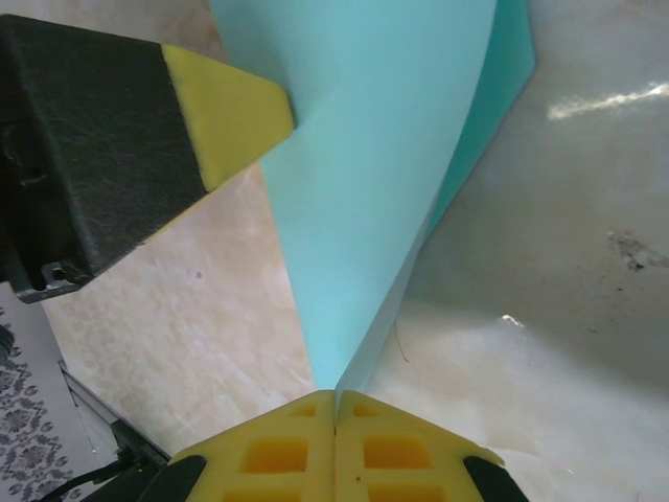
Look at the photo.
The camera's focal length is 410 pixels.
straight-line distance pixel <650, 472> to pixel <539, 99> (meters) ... 0.083
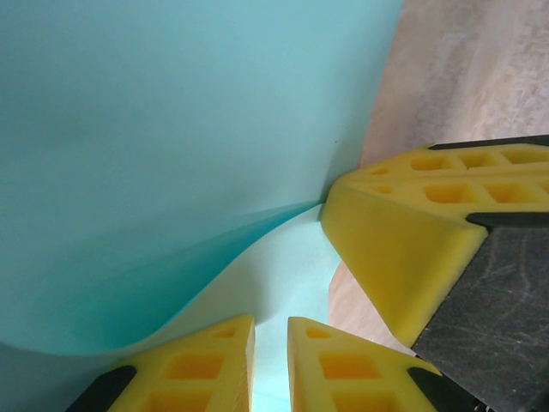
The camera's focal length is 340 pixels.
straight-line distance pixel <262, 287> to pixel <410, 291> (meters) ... 0.040
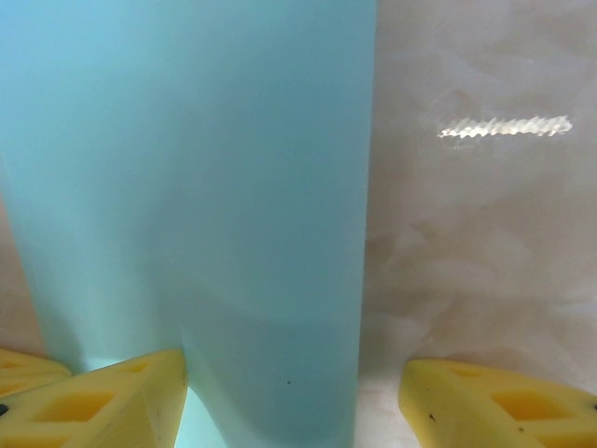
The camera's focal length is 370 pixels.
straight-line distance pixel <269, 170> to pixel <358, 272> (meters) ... 0.027
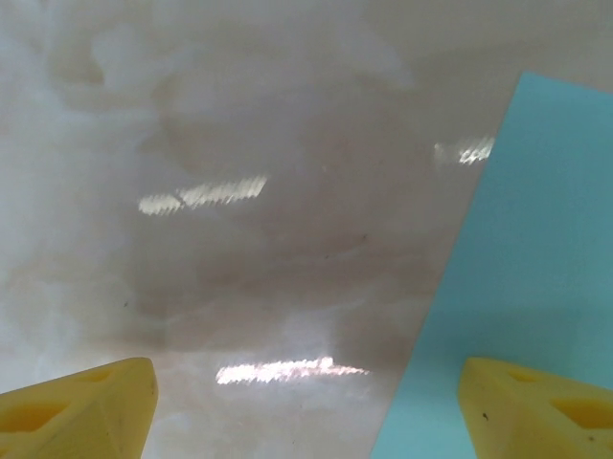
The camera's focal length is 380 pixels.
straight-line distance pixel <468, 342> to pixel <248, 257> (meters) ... 0.057
